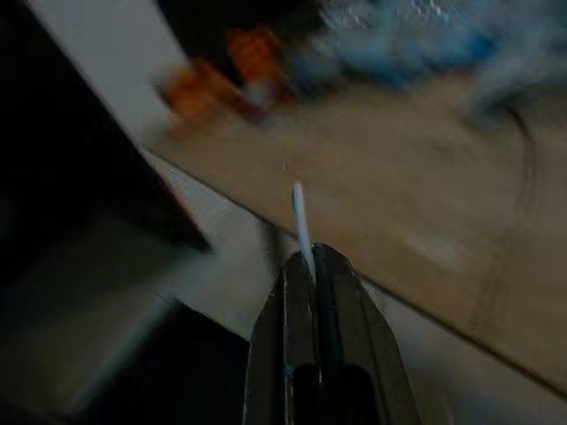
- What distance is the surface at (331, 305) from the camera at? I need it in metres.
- ~0.08 metres
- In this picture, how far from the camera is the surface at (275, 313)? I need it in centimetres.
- ~8 centimetres
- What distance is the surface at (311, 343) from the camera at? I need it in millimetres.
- ~70 millimetres
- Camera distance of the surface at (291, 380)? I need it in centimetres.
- ~6 centimetres
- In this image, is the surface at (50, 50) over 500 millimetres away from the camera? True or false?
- true
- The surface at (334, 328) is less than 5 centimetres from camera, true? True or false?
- false
